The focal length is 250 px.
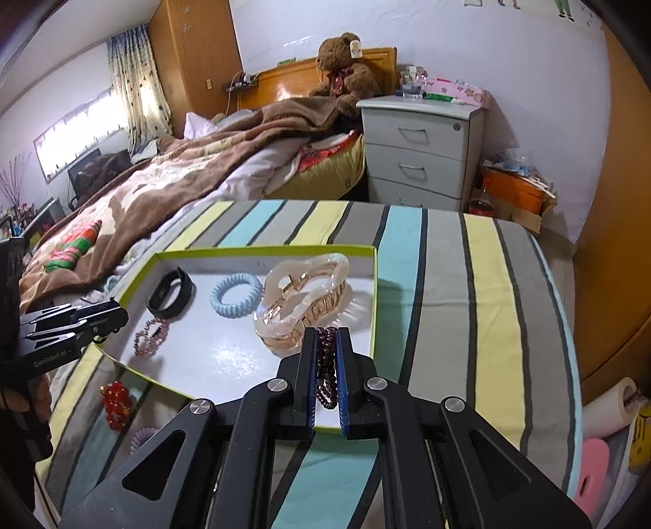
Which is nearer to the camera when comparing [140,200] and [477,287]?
[477,287]

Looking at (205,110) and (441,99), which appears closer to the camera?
(441,99)

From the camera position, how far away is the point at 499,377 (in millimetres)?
143

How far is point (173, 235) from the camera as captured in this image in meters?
0.366

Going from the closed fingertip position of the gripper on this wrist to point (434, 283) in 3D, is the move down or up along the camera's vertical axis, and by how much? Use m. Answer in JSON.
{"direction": "up", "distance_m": 0.027}

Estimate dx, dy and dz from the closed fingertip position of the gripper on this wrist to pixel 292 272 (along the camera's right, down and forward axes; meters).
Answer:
(-0.026, -0.037, 0.068)

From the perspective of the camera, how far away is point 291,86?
131.4 centimetres

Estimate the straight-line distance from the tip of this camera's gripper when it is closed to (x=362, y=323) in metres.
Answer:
0.076

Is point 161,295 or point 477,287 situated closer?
point 477,287

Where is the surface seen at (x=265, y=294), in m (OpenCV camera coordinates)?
(-0.045, 0.016, 0.187)

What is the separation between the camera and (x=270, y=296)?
18.7 cm

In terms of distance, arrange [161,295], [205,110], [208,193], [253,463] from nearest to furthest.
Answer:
[253,463], [161,295], [208,193], [205,110]

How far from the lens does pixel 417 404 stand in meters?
0.069

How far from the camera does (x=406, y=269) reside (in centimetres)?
23.8

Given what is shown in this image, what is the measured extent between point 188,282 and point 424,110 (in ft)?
2.572

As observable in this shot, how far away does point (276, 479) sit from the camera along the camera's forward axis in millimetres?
120

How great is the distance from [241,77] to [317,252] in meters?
2.061

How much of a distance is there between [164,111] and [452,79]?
250.6 centimetres

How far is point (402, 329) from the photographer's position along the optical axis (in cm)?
19.2

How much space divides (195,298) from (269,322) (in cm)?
12.6

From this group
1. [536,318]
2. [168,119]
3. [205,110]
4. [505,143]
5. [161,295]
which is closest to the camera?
[536,318]

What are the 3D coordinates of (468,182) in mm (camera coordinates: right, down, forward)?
(525, -330, 761)

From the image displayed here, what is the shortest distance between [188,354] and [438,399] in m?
0.210

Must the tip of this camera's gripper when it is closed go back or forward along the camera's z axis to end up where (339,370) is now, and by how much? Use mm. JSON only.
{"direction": "back", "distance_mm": 38}

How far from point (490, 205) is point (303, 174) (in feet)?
2.330

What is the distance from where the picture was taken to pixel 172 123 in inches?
73.59

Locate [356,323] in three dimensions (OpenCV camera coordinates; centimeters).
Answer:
(2.7, 4.1, 20.0)
